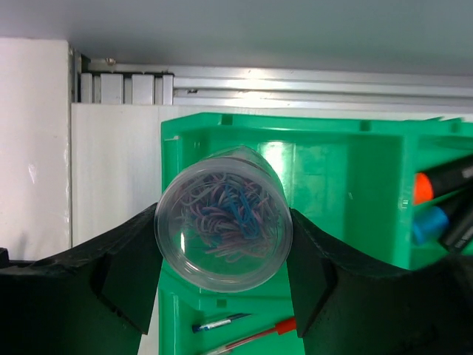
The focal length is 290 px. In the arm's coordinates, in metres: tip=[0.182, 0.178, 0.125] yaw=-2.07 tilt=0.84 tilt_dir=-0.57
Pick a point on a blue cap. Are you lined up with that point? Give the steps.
Blue cap: at (431, 222)
Going straight down, the gripper lands at: (224, 212)
Offset right in the image ≈ 0.188 m
Offset up in the image ≈ -0.025 m
Image right, in the arm's axes = (cos(yaw), sin(yaw)) = (cos(-2.07), sin(-2.07)) = (-0.479, -0.878)
Image up, in the arm's axes = (-sin(yaw), cos(yaw)) = (0.878, -0.479)
Move = offset right × image right + offset up × image up = 0.188 × (-0.479, -0.878) + (-0.025) × (0.878, -0.479) = (-0.112, -0.153) m
Goal = tip + move = (0.182, 0.178) + (-0.112, -0.153) = (0.070, 0.025) m
Distance to move = √((-0.112)² + (-0.153)²) = 0.190 m
Lined up (within 0.02 m)? 0.190 ≥ 0.02, so no
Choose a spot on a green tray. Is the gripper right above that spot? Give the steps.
Green tray: at (345, 171)
Going straight down, the gripper lands at: (224, 212)
Offset right in the image ≈ 0.113 m
Offset up in the image ≈ 0.020 m
Image right, in the arm's axes = (cos(yaw), sin(yaw)) = (cos(-2.07), sin(-2.07)) = (-0.479, -0.878)
Image up, in the arm's axes = (-sin(yaw), cos(yaw)) = (0.878, -0.479)
Move = offset right × image right + offset up × image up = 0.113 × (-0.479, -0.878) + 0.020 × (0.878, -0.479) = (-0.037, -0.109) m
Goal = tip + move = (0.182, 0.178) + (-0.037, -0.109) = (0.145, 0.069) m
Distance to move = √((-0.037)² + (-0.109)²) = 0.115 m
Lined up (within 0.02 m)? 0.115 ≥ 0.02, so no
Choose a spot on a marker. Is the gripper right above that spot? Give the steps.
Marker: at (440, 180)
Going straight down, the gripper lands at: (224, 212)
Offset right in the image ≈ 0.196 m
Offset up in the image ≈ 0.012 m
Image right, in the arm's axes = (cos(yaw), sin(yaw)) = (cos(-2.07), sin(-2.07)) = (-0.479, -0.878)
Image up, in the arm's axes = (-sin(yaw), cos(yaw)) = (0.878, -0.479)
Move = offset right × image right + offset up × image up = 0.196 × (-0.479, -0.878) + 0.012 × (0.878, -0.479) = (-0.083, -0.178) m
Goal = tip + move = (0.182, 0.178) + (-0.083, -0.178) = (0.099, 0.000) m
Distance to move = √((-0.083)² + (-0.178)²) = 0.196 m
Lined up (within 0.02 m)? 0.196 ≥ 0.02, so no
